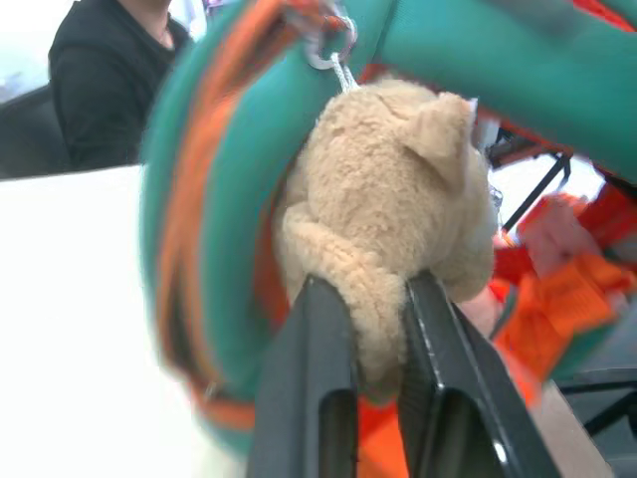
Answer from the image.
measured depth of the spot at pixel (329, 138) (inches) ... 3.3
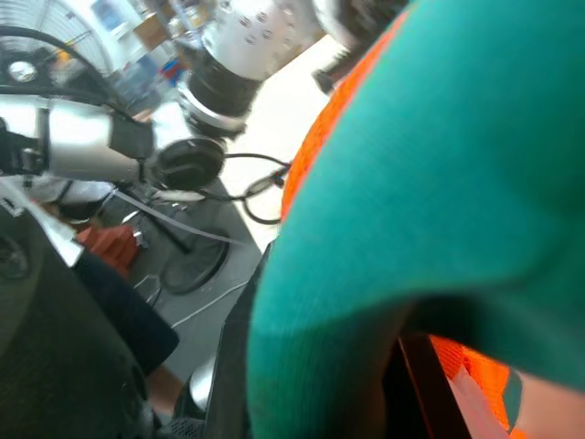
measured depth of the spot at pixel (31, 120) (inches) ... 11.2
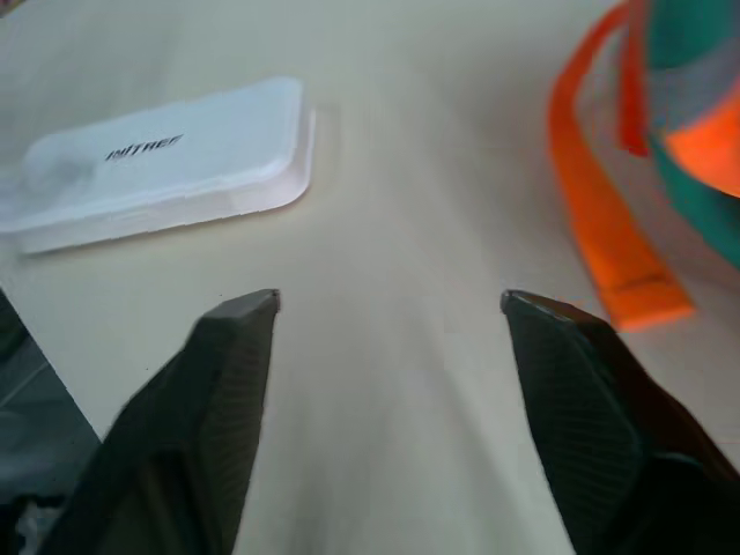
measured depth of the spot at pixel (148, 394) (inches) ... 2.5
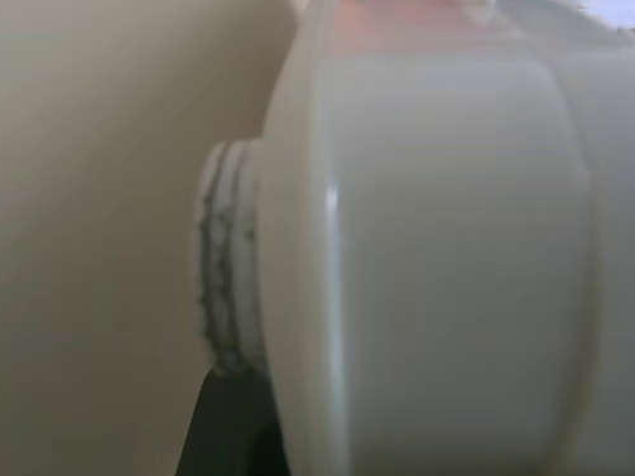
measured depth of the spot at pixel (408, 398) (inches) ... 2.0
